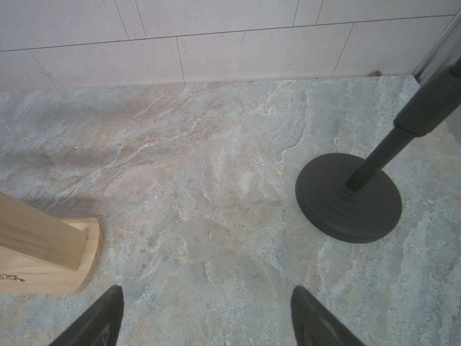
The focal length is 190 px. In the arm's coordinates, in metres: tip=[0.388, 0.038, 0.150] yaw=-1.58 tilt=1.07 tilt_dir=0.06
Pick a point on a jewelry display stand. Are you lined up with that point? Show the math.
Jewelry display stand: pixel (7, 249)
Where the gripper would land if lowered vertically: (221, 312)
Error right in the picture ≈ -0.173 m
Error up in the picture ≈ 0.035 m
Picture right, in the arm's axes = (cos(yaw), sin(yaw)) = (cos(-1.58), sin(-1.58)) = (-0.009, -1.000)
Picture up, in the arm's axes = (-sin(yaw), cos(yaw)) = (1.000, -0.009)
Move = error right × picture right + error up × picture up = -0.173 × (-0.009, -1.000) + 0.035 × (1.000, -0.009) = (0.037, 0.173) m
Goal = tip + move = (0.388, 0.038) + (0.037, 0.173) = (0.425, 0.211) m
Distance to move = √(0.037² + 0.173²) = 0.177 m
Lined up (within 0.02 m)? 0.177 ≥ 0.02, so no
